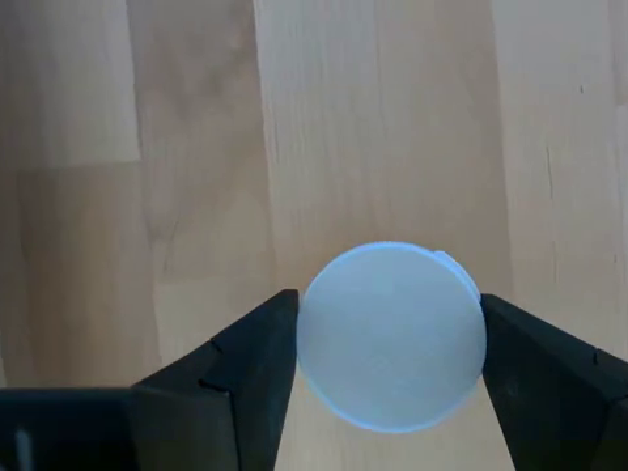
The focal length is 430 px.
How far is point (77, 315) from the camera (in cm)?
16.3
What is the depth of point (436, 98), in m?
0.167
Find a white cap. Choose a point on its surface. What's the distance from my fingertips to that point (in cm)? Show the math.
Where the fingertips would meet: at (393, 313), depth ≈ 11.0 cm
White cap: at (393, 338), depth ≈ 9.6 cm
Forward = object depth − fingertip depth = 9.6 − 11.0 = -1.4 cm
Right of the fingertips ≈ -0.1 cm
Down from the fingertips ≈ 0.3 cm
Distance = √(forward² + right² + down²) = √((-1.4)² + (-0.1)² + 0.3²) = 1.4 cm
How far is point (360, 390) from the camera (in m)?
0.097
